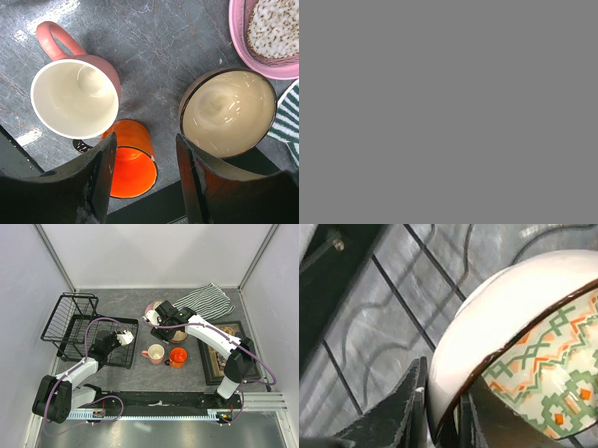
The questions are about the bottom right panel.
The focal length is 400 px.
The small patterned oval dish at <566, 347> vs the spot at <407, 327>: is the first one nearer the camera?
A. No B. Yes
B
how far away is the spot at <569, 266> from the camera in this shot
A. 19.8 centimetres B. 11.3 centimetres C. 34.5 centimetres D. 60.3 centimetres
B
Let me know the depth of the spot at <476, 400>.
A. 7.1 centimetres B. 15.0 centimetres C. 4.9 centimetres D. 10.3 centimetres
D
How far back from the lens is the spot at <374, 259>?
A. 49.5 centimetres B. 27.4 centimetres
B
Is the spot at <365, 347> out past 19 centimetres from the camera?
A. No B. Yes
B
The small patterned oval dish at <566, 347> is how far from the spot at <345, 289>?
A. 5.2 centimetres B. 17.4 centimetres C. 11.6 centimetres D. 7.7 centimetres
B
